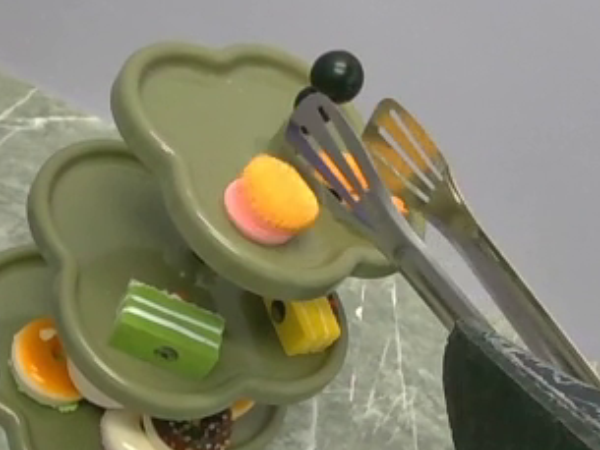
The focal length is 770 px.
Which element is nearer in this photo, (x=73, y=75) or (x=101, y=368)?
(x=101, y=368)

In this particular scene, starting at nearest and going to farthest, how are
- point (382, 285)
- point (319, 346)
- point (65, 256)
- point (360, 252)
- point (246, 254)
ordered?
point (246, 254) < point (360, 252) < point (65, 256) < point (319, 346) < point (382, 285)

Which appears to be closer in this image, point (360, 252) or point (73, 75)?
point (360, 252)

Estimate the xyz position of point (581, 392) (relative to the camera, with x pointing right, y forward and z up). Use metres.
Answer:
(0.038, 0.106, -0.023)

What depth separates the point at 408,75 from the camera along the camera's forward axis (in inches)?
27.92

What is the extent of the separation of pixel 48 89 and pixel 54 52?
0.04m

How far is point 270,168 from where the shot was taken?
0.42 m

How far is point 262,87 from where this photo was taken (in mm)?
498

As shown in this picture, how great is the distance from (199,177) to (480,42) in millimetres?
362

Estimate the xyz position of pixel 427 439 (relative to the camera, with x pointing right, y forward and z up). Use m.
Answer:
(0.120, 0.733, -0.203)

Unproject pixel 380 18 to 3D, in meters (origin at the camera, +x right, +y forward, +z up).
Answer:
(0.069, 0.675, 0.178)

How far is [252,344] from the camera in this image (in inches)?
20.28

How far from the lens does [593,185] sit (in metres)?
0.76

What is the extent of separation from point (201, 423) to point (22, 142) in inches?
13.02

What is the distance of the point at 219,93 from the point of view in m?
0.47

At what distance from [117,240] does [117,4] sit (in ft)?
0.94

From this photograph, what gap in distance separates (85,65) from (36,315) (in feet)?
0.91

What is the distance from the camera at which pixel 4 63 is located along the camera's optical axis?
757mm

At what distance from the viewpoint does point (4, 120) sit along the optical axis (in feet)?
2.33

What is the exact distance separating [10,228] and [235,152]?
0.29 meters

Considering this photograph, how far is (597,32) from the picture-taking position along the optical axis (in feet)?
2.15

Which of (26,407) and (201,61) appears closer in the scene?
(201,61)

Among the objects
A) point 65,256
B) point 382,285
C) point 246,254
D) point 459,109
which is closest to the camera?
point 246,254
